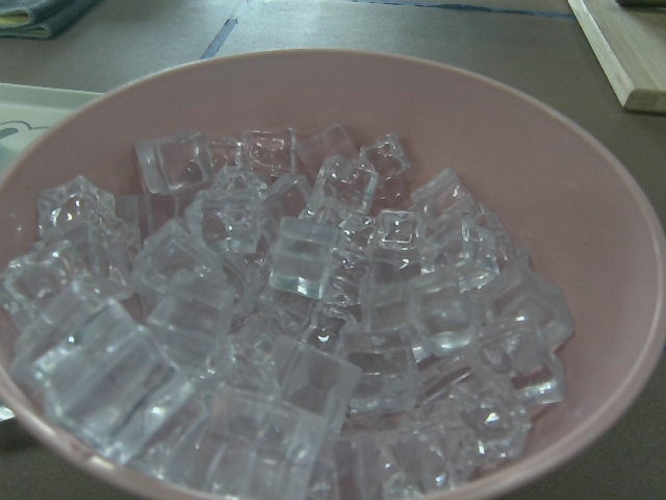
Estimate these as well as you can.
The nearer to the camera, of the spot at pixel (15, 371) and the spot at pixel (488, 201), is the spot at pixel (15, 371).
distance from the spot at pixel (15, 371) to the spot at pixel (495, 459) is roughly 11.6 cm
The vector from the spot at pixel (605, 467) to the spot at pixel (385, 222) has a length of 13.0 cm.
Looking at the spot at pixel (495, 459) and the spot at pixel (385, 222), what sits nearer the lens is the spot at pixel (495, 459).
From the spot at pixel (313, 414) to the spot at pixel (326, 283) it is 6.2 cm.
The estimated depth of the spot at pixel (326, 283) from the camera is 17.9 cm.
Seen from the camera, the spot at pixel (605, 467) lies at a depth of 19.0 cm.
